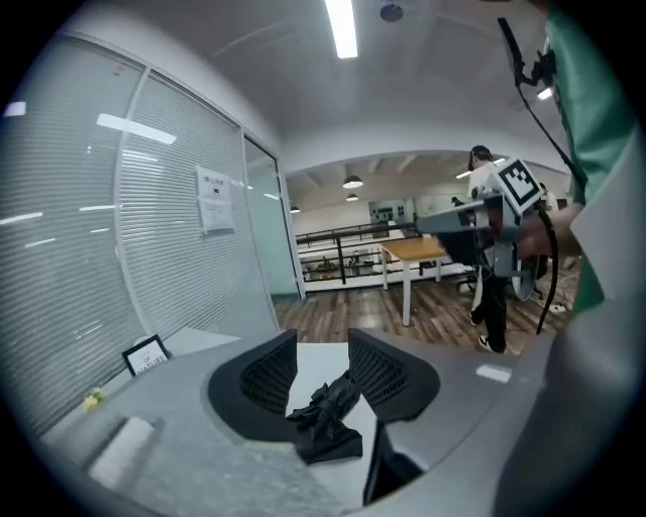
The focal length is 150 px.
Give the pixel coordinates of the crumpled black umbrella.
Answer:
[325,416]

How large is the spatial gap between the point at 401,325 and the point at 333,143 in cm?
271.9

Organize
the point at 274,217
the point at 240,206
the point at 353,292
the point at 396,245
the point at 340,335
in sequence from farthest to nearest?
the point at 353,292
the point at 274,217
the point at 396,245
the point at 340,335
the point at 240,206

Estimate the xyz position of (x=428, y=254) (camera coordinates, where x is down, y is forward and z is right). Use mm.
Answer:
(-6, 1205, 958)

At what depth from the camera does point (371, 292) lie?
91.21 inches

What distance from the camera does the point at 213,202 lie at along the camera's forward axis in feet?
3.133

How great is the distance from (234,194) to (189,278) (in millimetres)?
814

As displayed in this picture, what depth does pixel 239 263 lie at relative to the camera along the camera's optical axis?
1212 millimetres

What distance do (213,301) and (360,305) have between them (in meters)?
1.756

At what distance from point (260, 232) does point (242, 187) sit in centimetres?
55.8

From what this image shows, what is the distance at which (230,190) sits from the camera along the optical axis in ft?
3.710

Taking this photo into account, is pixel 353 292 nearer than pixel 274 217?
No

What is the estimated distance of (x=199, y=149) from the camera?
2.589 feet

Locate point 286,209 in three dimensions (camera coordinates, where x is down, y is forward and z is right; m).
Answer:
(-0.737, 2.335, -0.569)

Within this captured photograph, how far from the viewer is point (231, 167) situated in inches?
44.90

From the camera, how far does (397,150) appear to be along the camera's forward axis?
6.337 ft

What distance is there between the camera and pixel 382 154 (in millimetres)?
2033

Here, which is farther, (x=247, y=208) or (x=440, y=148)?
(x=440, y=148)
